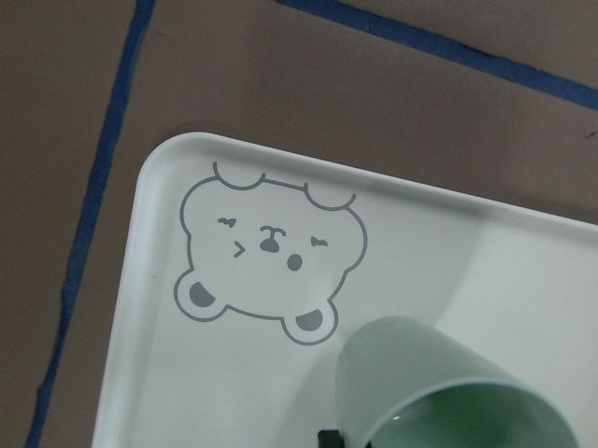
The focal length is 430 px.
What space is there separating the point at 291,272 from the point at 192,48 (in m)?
0.13

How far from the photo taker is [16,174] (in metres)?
0.24

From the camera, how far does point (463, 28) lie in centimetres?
22.0

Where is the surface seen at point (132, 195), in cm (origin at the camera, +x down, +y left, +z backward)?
(-1.5, 9.2, -23.6)

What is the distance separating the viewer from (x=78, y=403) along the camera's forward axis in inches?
10.08

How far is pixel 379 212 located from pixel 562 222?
0.10m

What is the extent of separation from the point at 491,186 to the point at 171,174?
171 mm

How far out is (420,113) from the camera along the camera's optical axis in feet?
0.74

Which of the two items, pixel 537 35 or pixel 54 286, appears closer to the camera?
pixel 537 35

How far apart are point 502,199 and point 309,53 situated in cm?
12.8

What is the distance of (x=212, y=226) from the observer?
0.24m

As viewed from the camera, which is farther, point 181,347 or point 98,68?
point 181,347

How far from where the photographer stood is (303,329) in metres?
0.24

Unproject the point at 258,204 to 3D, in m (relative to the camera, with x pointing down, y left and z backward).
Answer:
(-0.010, 0.023, -0.234)

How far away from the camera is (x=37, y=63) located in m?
0.23

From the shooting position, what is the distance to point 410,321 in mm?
243

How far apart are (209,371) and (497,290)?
0.17 meters

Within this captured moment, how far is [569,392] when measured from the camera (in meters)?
0.25

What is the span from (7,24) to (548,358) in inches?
13.62

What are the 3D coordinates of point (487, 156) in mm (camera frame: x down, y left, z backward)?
(-35, -99, -230)
